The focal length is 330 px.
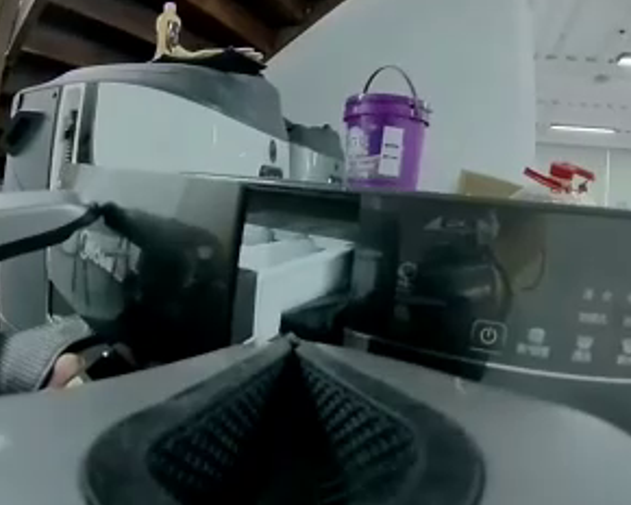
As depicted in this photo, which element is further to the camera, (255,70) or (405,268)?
(255,70)

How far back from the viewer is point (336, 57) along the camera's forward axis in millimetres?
1599

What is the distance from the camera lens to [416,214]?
0.186 meters

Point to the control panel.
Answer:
[619,299]

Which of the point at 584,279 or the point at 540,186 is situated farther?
the point at 540,186

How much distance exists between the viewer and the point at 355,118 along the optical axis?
1.848ft

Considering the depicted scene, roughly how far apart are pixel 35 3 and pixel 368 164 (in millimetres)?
1355

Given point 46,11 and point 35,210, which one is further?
point 46,11

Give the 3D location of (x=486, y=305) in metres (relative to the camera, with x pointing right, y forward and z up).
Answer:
(0.094, 0.176, -0.032)

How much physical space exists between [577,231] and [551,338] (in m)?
0.059

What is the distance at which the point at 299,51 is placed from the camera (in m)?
1.659

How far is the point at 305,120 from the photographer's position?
1.731 m

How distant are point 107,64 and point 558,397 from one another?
1.866 metres

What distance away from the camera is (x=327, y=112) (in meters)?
1.684

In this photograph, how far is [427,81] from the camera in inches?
58.22

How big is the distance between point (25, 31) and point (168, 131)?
44.44 inches

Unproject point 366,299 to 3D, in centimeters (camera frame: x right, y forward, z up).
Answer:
(3.1, 20.4, -2.9)

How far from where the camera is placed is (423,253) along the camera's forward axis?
0.612 ft
